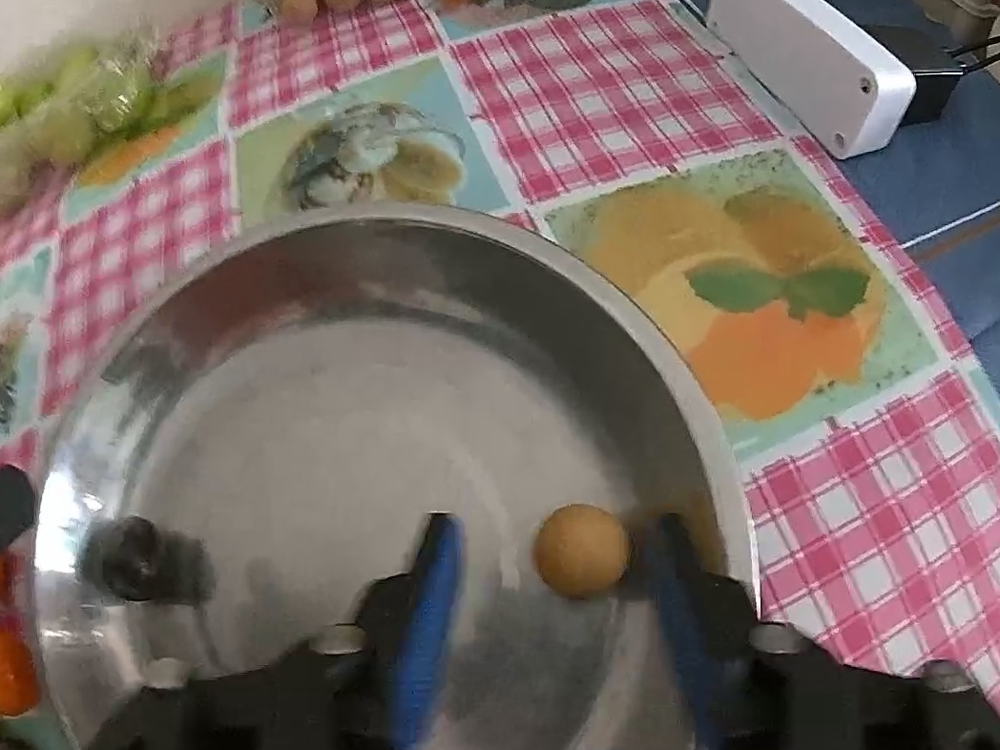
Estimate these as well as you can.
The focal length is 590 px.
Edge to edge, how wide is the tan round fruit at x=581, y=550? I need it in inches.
1.0 inches wide.
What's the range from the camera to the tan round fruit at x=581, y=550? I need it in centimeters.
Estimated at 14.6 centimeters.
